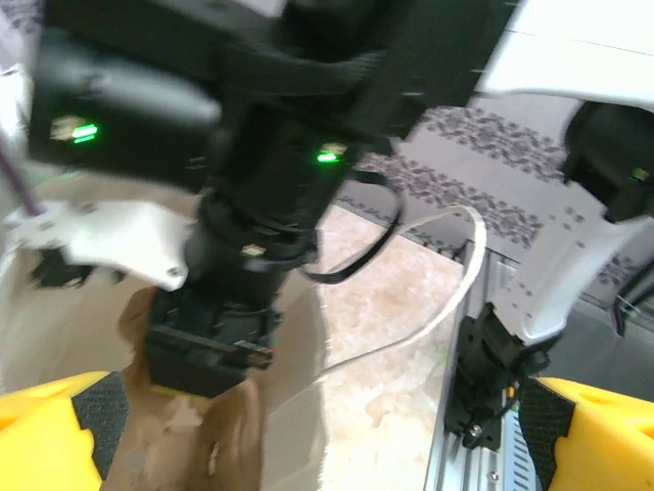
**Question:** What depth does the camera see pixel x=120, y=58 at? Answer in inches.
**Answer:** approximately 4.7 inches

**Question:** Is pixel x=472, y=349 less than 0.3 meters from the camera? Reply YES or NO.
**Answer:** NO

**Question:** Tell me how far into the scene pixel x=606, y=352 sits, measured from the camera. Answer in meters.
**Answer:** approximately 0.671 meters

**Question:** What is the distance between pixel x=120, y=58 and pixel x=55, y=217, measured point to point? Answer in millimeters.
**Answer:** approximately 100 millimeters

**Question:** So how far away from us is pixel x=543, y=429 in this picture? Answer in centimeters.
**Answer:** approximately 8.6 centimeters

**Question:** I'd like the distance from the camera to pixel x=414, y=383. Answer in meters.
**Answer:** approximately 0.530 meters

